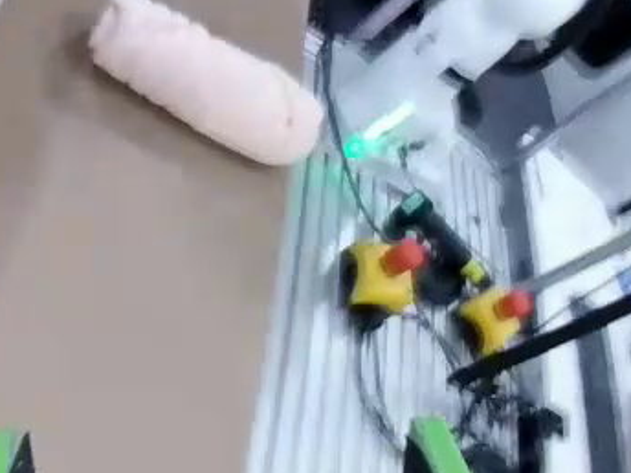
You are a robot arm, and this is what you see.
the point at (292, 426) z distance from camera: 69 cm.
the point at (527, 417) or the point at (125, 224) nearer camera: The point at (125, 224).
the point at (441, 224) distance from lens: 93 cm.
sensor-to-point at (481, 385) distance: 93 cm.
